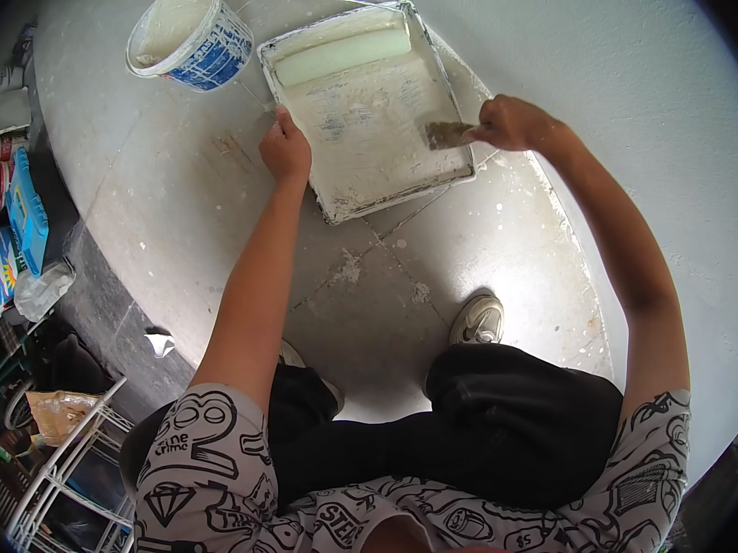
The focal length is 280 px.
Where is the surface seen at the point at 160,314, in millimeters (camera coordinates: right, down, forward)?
(-548, 101, 598)

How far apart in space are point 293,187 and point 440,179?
0.827ft

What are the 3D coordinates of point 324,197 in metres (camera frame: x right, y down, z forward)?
(-0.078, -0.139, 0.480)

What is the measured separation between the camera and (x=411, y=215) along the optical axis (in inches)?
20.14

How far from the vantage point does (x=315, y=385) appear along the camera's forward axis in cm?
55.0

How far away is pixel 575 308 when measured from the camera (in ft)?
1.924

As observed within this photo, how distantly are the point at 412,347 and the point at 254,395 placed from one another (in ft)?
1.426

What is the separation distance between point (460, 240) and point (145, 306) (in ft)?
2.630

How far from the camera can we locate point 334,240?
1.729 ft

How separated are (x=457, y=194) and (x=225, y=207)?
45.6 centimetres

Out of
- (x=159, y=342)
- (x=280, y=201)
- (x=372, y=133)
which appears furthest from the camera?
(x=159, y=342)

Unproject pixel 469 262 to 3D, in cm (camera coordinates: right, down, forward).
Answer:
(20.2, -2.9, 54.4)

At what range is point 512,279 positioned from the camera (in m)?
0.556

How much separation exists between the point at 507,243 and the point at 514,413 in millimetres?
416

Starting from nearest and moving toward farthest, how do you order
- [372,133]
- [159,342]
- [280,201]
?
[280,201] → [372,133] → [159,342]

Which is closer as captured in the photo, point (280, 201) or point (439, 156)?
point (280, 201)

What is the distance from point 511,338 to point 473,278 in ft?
0.653

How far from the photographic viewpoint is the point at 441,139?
16.38 inches

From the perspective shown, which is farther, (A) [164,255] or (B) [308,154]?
(A) [164,255]

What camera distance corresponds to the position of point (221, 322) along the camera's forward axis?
0.896ft

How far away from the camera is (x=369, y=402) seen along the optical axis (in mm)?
678

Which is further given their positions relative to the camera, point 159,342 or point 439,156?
point 159,342

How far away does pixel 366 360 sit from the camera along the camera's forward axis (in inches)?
24.79
